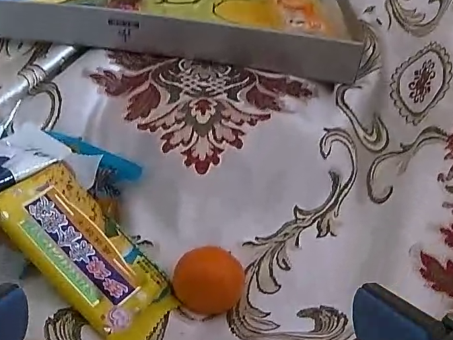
If the robot shifts sideways to the camera's right, does it go toward or away from the yellow packet at (x=55, y=223)?
Answer:
away from
If a printed copy of the photo were rotated by 180 degrees twice, where would the yellow packet at (x=55, y=223) be, right or left?
Answer:
left
